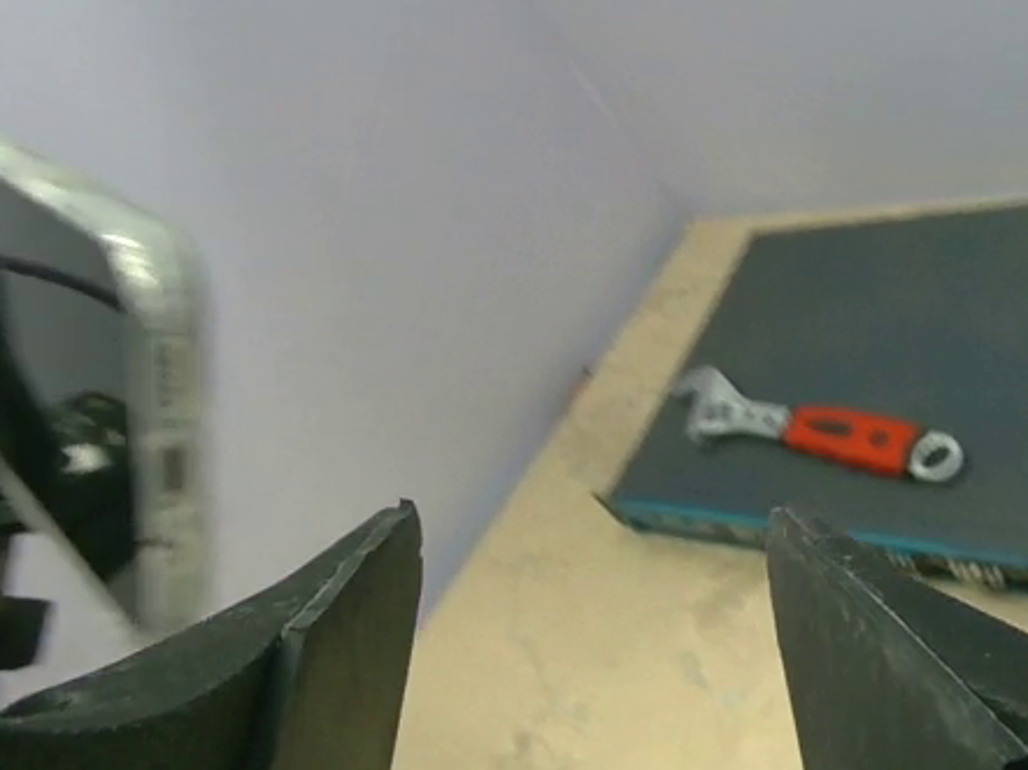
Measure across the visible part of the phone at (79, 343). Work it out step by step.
Physical size ≈ 8.2 cm
Opposite edges: (49, 160), (125, 612)
Size in the image = √((125 - 49)² + (612 - 160)²) = 458 px
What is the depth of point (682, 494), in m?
0.734
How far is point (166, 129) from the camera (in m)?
0.759
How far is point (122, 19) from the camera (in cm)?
73.8
